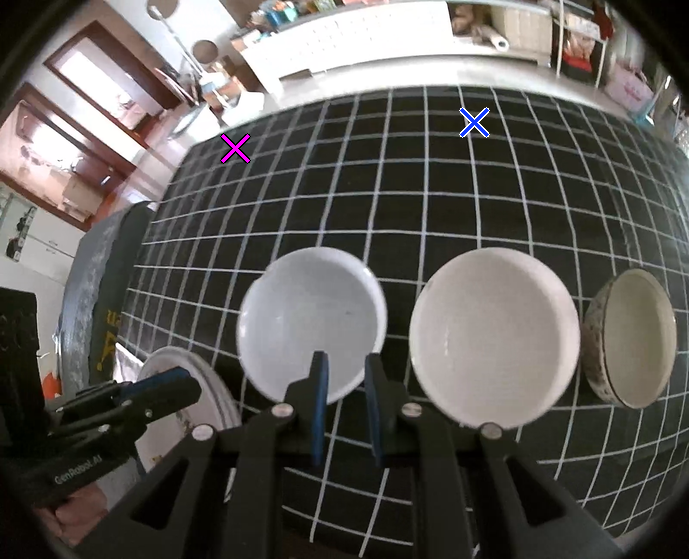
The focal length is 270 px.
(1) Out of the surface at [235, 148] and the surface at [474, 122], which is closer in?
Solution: The surface at [474, 122].
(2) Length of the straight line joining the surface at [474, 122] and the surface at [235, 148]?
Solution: 385 millimetres.
